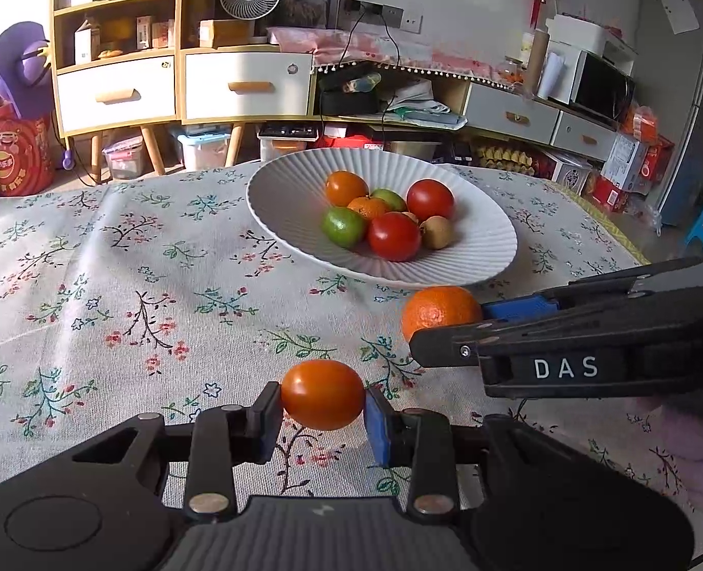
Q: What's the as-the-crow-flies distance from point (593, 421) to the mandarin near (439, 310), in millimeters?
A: 131
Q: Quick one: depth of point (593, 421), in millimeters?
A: 192
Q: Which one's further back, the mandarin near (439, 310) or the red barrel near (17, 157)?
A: red barrel
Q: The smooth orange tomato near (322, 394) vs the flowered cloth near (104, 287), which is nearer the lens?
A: smooth orange tomato
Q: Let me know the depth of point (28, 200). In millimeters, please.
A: 295
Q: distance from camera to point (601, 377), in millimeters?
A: 82
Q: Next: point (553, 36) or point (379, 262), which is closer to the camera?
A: point (379, 262)
